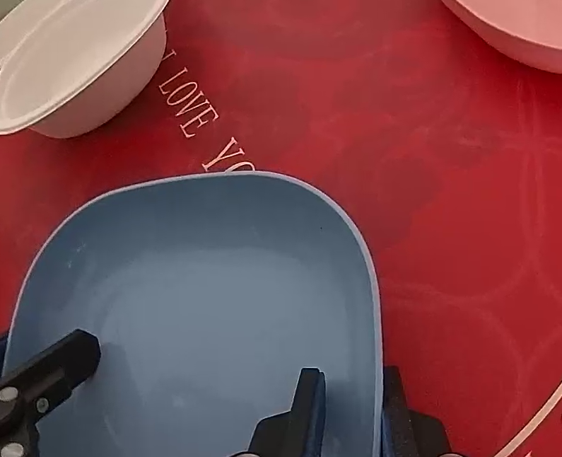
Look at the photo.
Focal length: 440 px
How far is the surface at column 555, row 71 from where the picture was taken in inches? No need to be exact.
6 inches, roughly.
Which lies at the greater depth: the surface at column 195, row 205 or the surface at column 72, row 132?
The surface at column 72, row 132.
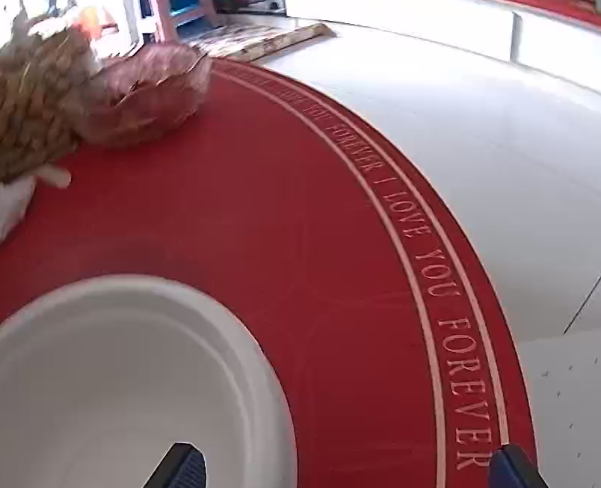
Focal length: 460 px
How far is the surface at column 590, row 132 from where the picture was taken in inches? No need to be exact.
42 inches, roughly.
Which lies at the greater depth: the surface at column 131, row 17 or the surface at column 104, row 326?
The surface at column 131, row 17.
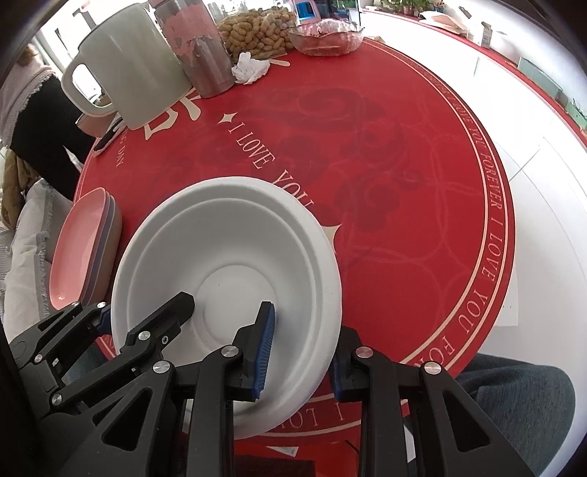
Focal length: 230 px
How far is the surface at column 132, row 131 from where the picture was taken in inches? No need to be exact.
12 inches, roughly.
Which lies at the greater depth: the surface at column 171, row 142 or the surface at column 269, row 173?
The surface at column 171, row 142.
